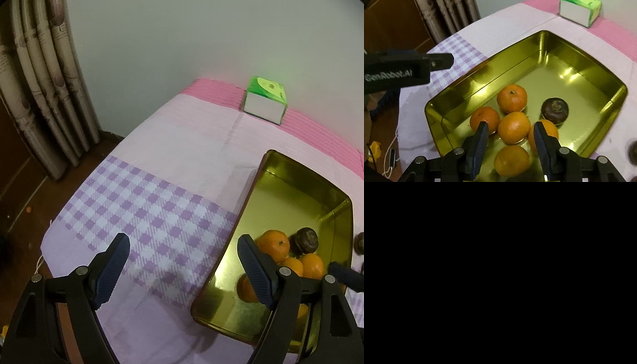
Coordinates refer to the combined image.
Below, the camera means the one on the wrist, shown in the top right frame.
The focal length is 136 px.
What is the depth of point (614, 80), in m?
0.152
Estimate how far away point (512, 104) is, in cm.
16.8
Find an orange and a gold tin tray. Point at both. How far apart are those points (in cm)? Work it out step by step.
Orange: at (514, 127), depth ≈ 14.9 cm
Gold tin tray: at (588, 64), depth ≈ 18.4 cm
Difference in the image plane ≈ 14.4 cm
Depth difference = 18.4 − 14.9 = 3.5 cm
Total distance = √(difference in the image plane² + depth difference²) = √(14.4² + 3.5²) = 14.8 cm
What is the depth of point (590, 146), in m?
0.138
